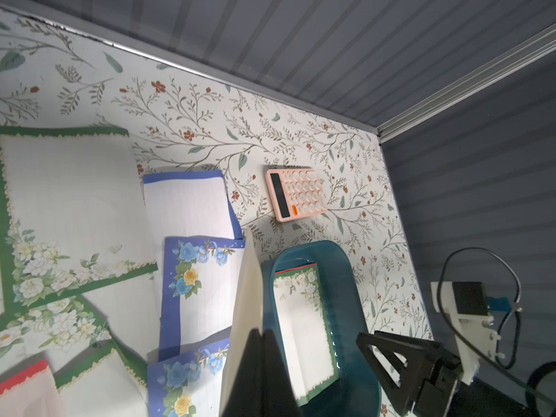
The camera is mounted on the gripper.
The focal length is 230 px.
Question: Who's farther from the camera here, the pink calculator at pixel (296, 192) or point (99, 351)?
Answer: The pink calculator at pixel (296, 192)

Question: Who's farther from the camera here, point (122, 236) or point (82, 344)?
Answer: Point (122, 236)

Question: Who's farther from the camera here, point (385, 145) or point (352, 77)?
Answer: Point (385, 145)

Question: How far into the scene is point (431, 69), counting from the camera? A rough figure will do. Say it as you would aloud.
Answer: Fifty-six centimetres

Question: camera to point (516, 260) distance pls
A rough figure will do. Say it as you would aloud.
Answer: Fifty-six centimetres

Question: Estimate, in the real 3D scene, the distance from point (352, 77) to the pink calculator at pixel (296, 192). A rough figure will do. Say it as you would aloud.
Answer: Thirty centimetres

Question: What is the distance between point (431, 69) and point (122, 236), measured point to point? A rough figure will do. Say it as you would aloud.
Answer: Sixty-nine centimetres

